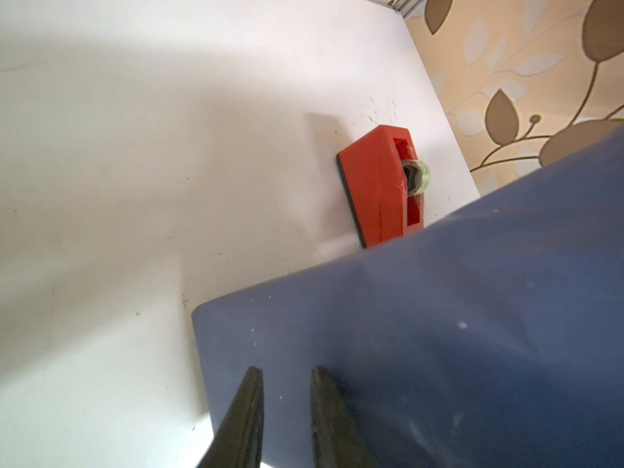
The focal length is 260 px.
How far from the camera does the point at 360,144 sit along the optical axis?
0.961 feet

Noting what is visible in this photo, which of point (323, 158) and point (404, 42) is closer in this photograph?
point (323, 158)

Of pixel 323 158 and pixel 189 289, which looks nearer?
pixel 189 289

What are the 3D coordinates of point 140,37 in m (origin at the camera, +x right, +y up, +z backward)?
(-0.137, 0.147, -0.196)

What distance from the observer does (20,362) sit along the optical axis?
115 mm

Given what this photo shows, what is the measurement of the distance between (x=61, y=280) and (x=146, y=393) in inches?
3.05

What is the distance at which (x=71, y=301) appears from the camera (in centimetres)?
13.3

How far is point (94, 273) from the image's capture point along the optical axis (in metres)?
0.14

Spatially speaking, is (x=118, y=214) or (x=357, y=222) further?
(x=357, y=222)

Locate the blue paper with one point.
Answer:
(461,324)

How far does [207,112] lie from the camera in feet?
0.72

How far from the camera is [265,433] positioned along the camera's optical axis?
4.64 inches

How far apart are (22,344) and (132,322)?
0.156 ft

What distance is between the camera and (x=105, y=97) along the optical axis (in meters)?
0.17

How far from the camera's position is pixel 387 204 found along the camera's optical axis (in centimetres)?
28.2

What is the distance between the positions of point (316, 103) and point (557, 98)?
21.38 inches

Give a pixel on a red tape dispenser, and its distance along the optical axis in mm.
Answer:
[376,185], 287 mm

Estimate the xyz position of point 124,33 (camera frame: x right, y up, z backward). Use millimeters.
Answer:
(-145, 145, -189)
